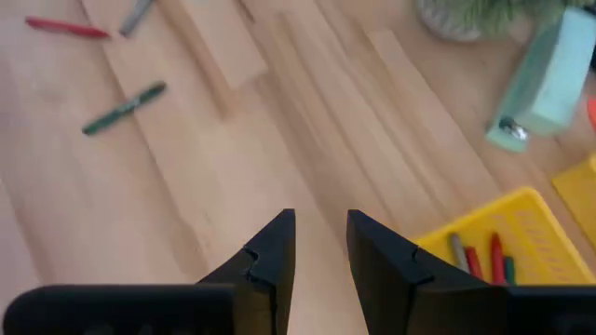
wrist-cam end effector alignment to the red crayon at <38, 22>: Left by 275 mm and up by 88 mm
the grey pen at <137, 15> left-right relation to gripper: Left
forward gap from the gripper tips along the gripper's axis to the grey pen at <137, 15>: 243 mm
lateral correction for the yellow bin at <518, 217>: Right
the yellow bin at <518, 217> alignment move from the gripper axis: Right by 152 mm and down by 55 mm
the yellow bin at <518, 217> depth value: 220 mm
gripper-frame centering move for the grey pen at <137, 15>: Left by 172 mm and up by 95 mm
